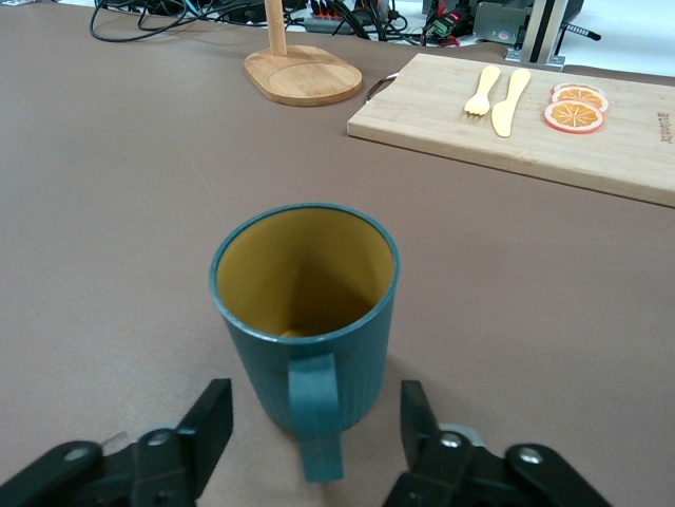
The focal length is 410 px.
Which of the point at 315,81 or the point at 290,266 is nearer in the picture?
the point at 290,266

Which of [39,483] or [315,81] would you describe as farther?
[315,81]

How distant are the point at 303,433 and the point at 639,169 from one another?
0.38m

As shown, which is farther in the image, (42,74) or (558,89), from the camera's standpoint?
(42,74)

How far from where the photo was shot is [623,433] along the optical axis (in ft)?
0.71

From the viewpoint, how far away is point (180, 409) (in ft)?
0.77

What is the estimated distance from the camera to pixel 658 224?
1.097 feet

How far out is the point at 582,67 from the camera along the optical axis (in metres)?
0.58

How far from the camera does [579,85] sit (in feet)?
1.60

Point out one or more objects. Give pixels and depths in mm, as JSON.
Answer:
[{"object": "cup", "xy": [306, 306], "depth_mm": 256}, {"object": "handle", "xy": [316, 429], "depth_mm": 148}]

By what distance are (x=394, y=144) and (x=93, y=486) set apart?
397mm

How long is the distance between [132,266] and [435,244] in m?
0.24

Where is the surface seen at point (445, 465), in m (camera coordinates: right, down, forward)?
(0.026, 0.052, 0.102)

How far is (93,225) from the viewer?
0.36 meters

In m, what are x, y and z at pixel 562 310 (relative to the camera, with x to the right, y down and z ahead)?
(0.150, 0.035, 0.275)

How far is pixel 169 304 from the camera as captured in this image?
0.29 metres

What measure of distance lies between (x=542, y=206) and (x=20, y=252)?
444 millimetres

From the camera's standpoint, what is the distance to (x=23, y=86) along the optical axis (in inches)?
23.57
